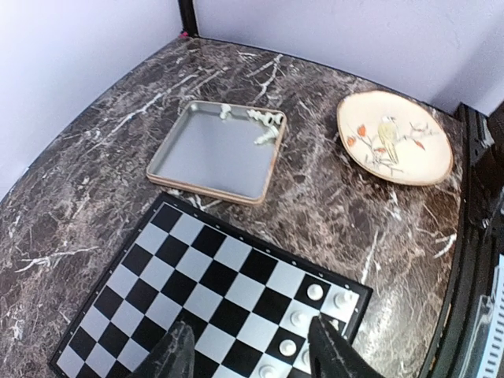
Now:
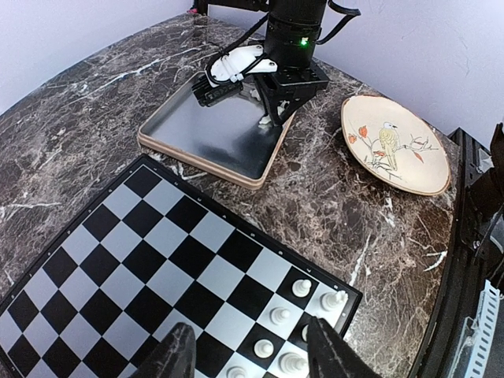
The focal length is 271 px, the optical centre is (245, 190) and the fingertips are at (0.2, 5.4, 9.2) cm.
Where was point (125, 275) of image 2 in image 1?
[165, 301]
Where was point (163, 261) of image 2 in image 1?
[195, 285]
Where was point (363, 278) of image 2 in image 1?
[374, 273]
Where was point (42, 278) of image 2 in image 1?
[94, 314]
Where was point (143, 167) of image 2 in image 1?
[164, 204]
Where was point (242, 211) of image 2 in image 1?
[258, 229]
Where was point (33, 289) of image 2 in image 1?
[88, 324]
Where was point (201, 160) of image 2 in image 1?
[207, 189]
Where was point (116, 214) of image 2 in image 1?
[148, 250]
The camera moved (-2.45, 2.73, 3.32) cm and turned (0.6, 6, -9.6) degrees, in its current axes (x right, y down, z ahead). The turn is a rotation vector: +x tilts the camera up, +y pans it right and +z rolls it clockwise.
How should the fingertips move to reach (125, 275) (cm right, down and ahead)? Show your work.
Same point in image 1: (165, 301)
Lens distortion: too large to triangulate
Depth by eye ≈ 21.9 cm
Right of the camera ≈ -10.7 cm
Down from the camera ≈ 7.6 cm
From the fingertips = (right, down, depth) - fingertips = (-10.7, 7.6, 21.9) - (0.2, 5.4, 9.2) = (-10.9, 2.2, 12.7) cm
Would the fingertips close on that exact spot? no
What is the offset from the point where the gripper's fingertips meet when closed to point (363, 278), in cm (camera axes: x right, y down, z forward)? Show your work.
Same point in image 1: (374, 273)
Lens distortion: significant, but it mostly cancels in the depth
Without the rotation = (374, 273) rotated by (-0.6, -6, 9.6) degrees = (326, 290)
Shift in x = 326 - 363 = -37 px
Pixels from centre = 326 - 245 = 81 px
Depth = (focal length * move right - pixels from centre * move ahead) / shift = (271 * (-2.45) - 81 * 3.32) / (-37) = (-663.95 - 268.92) / (-37) = -932.87 / (-37) = 25.2 cm
Right of the camera ≈ 12.2 cm
Down from the camera ≈ 9.1 cm
From the fingertips = (right, down, depth) - fingertips = (12.2, 9.1, 25.2) - (0.2, 5.4, 9.2) = (12.0, 3.7, 16.0) cm
Would the fingertips close on that exact spot? no
